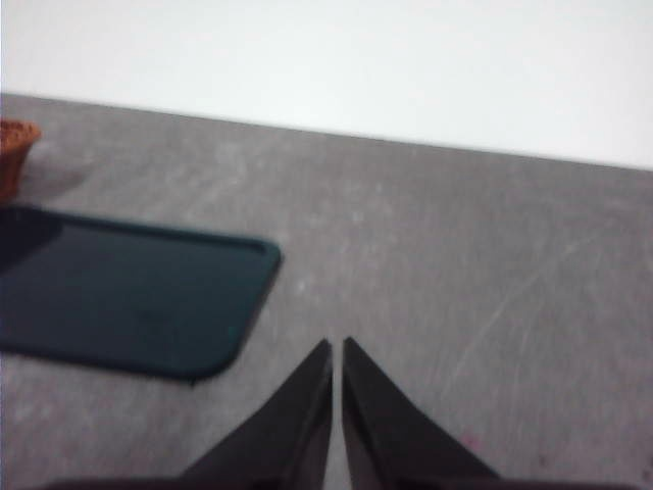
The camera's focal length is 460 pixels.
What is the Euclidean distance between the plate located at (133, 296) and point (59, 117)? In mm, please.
Around 477 mm

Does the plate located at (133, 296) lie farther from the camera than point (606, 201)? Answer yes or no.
No

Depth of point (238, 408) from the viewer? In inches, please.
Around 10.1 in

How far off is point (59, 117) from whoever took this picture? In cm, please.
Around 66.6 cm

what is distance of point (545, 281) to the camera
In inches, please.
Around 15.4 in

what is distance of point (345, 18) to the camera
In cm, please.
Around 62.9 cm

